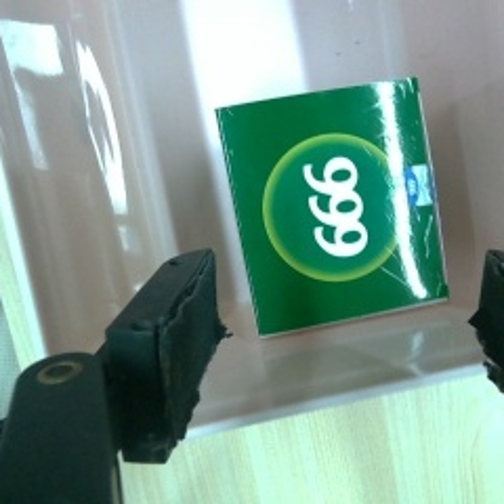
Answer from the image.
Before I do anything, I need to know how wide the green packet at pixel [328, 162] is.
74 millimetres
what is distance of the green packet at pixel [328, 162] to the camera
167 millimetres
